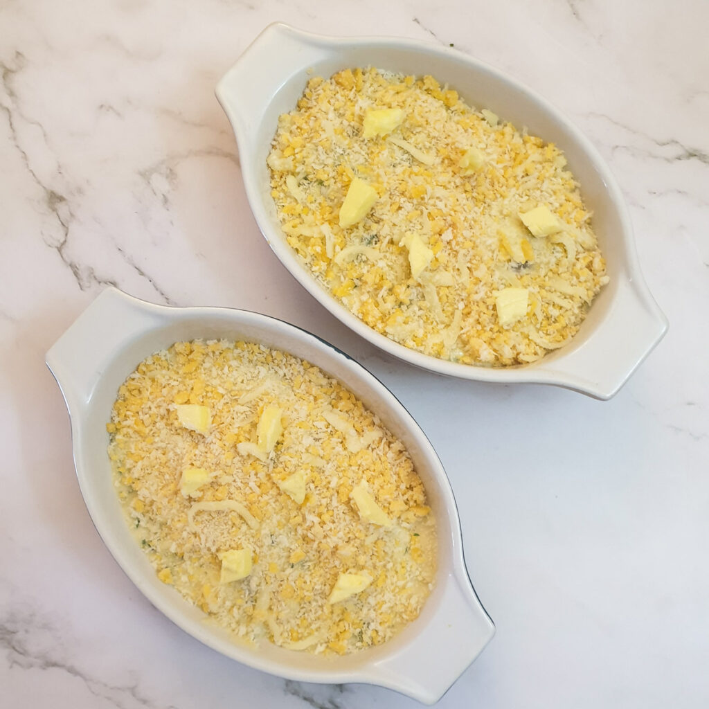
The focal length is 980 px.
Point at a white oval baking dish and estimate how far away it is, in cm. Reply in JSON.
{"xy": [88, 415], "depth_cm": 44.5}
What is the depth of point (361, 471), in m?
0.456
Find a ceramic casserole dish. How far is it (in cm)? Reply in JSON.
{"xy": [514, 102], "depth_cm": 48.0}
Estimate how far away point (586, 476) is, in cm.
50.0
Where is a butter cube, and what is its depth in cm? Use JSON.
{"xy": [356, 203], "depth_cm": 46.2}
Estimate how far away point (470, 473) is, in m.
0.496
